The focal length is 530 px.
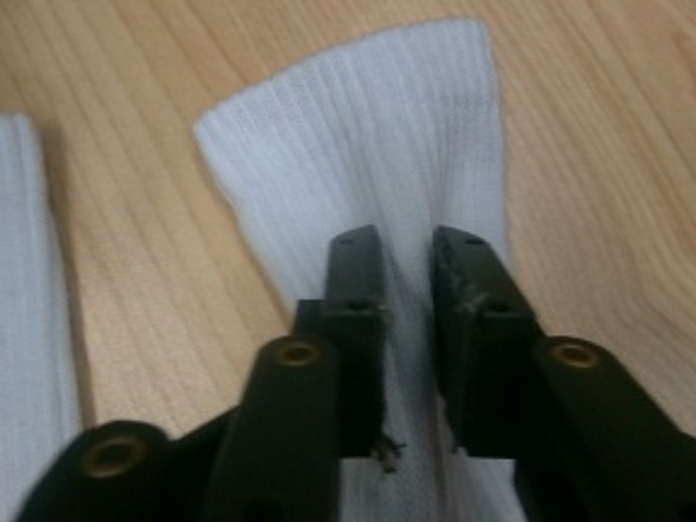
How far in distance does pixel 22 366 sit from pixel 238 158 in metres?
0.061

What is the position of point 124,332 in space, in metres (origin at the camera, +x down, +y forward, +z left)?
(0.015, 0.112, 0.048)

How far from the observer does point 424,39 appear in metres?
0.102

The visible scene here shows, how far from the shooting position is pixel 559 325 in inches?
4.37

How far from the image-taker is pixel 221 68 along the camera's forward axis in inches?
4.98

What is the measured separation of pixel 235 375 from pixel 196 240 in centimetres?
3.1

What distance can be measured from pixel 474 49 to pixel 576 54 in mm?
39

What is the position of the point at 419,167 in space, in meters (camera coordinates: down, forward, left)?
(-0.017, 0.096, -0.013)

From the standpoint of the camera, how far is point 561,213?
11.7cm

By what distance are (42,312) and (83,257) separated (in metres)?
0.014

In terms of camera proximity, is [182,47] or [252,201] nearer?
[252,201]

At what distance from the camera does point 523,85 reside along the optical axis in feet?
0.408

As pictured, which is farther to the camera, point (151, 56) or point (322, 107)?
point (151, 56)

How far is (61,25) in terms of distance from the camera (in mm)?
130

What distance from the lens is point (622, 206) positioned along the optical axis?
0.117 metres

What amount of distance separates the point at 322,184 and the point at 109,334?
0.056 meters

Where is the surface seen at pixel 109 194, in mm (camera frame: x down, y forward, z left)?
(-15, 119, 54)

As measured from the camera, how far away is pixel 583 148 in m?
0.121

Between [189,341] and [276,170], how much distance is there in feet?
0.135

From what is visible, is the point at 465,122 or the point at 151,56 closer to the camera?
the point at 465,122

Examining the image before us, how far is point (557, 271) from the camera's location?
0.114 metres
